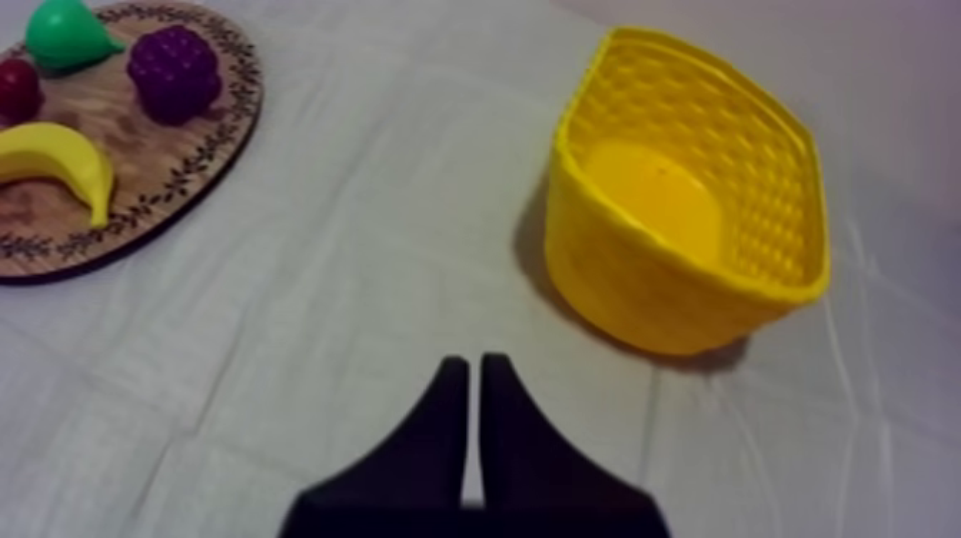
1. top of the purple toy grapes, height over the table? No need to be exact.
Measured up from the table, the highest point of the purple toy grapes is at 0.05 metres.
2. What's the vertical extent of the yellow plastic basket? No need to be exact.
In this pose, the height of the yellow plastic basket is 0.10 metres.
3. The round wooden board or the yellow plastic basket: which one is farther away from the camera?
Out of the round wooden board and the yellow plastic basket, the one further from the camera is the yellow plastic basket.
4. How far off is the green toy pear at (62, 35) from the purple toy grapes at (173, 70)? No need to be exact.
The segment joining the purple toy grapes at (173, 70) and the green toy pear at (62, 35) has a length of 0.14 metres.
